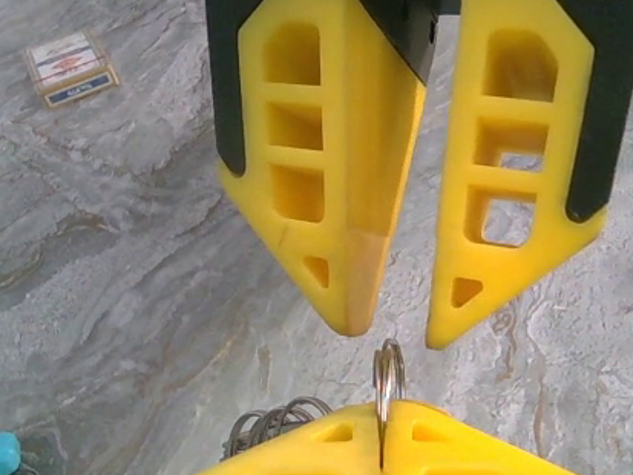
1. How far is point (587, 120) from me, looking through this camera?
Point (587, 120) lies at roughly 8 centimeters from the camera.
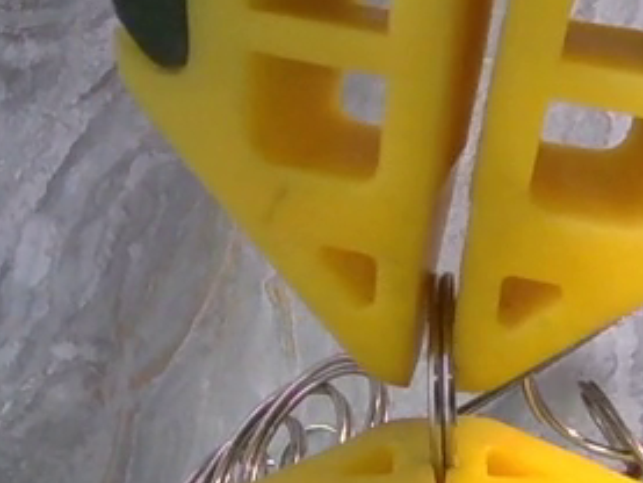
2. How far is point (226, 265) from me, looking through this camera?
Point (226, 265) lies at roughly 28 centimeters from the camera.
